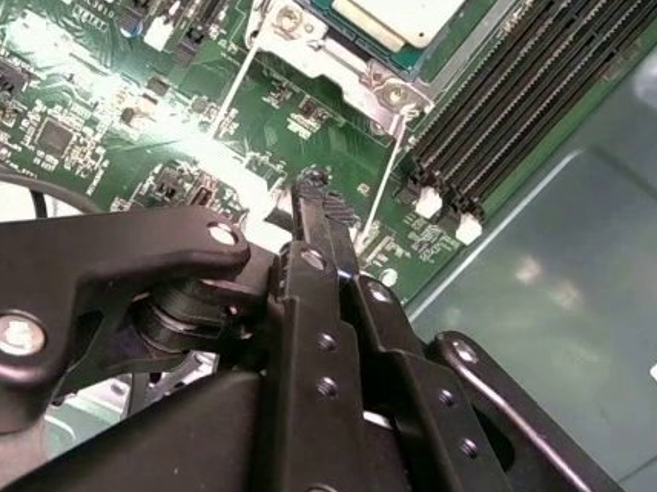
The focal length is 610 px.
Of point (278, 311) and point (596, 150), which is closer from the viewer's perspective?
point (278, 311)

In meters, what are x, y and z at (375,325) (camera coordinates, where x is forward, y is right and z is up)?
(0.120, 0.009, -0.016)

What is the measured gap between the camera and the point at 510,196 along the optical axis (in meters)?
0.250

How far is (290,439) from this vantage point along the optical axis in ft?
0.239

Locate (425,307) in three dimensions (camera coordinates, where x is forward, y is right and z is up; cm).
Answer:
(26.8, 4.1, -2.7)

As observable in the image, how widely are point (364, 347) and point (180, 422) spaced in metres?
0.049

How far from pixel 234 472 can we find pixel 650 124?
196mm

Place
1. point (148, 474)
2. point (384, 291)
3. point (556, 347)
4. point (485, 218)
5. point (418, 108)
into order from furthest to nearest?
point (485, 218) > point (418, 108) > point (556, 347) > point (384, 291) > point (148, 474)

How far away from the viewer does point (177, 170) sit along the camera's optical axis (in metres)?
0.234

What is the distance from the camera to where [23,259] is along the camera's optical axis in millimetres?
80

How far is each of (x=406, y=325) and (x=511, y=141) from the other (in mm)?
136

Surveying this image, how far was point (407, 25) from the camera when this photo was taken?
0.207 meters

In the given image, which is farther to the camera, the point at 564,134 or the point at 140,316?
the point at 564,134

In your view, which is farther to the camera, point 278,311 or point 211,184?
point 211,184

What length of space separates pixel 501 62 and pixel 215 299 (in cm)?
15.6

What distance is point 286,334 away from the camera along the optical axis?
0.315 ft

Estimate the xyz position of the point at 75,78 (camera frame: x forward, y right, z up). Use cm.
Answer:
(21.3, -9.2, 6.1)

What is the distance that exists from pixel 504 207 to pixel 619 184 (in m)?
0.049

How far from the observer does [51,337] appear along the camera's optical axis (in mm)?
70

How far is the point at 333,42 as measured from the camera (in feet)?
0.689

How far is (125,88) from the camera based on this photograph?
216 mm

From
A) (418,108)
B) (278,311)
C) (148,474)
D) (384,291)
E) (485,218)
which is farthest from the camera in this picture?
(485,218)

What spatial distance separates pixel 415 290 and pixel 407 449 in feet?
0.598
